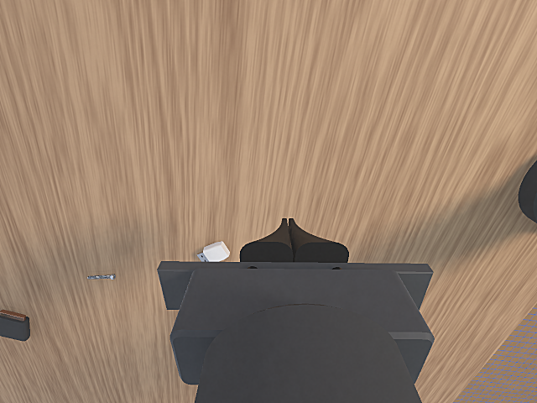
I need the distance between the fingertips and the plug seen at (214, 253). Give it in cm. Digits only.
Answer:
14.2
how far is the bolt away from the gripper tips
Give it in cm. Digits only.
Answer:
24.3
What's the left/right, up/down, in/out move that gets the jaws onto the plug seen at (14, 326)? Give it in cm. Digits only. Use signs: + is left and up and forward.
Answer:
(32.4, -20.8, 9.0)
